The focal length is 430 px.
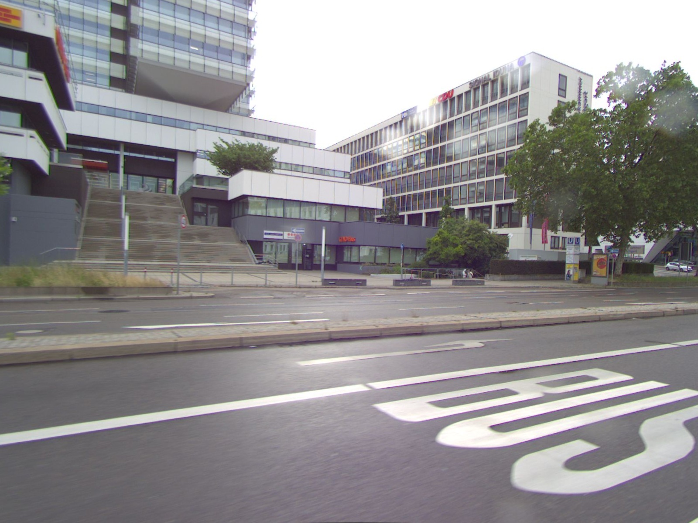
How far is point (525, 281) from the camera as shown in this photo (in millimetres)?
32860

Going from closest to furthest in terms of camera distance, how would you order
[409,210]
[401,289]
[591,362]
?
[591,362]
[401,289]
[409,210]

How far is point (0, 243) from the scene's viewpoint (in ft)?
106

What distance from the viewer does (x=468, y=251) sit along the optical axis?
1806 inches

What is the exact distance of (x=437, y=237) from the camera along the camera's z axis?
145 ft

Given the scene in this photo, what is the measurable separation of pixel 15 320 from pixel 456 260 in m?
46.4

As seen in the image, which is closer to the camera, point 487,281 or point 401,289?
point 401,289

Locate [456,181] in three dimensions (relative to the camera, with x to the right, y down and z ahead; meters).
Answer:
(16.22, -11.64, 64.46)

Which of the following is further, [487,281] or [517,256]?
[517,256]

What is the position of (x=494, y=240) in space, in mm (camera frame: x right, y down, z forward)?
(16395, -2269, 47888)

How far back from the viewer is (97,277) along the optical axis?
1792 centimetres

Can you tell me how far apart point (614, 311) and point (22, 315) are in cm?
1688

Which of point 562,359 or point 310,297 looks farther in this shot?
point 310,297

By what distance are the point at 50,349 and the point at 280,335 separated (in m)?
3.45

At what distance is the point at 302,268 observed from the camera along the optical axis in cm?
4318

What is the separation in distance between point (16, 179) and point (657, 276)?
5311 centimetres

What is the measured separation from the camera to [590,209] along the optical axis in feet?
120

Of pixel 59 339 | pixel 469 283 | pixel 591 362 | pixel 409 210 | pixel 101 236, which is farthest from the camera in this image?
pixel 409 210

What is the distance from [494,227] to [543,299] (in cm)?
3089

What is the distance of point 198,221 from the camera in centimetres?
5144

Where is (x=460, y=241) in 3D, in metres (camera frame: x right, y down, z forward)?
(11.94, -2.09, 45.70)

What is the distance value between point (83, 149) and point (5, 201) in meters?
28.7

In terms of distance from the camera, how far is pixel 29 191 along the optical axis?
3822cm
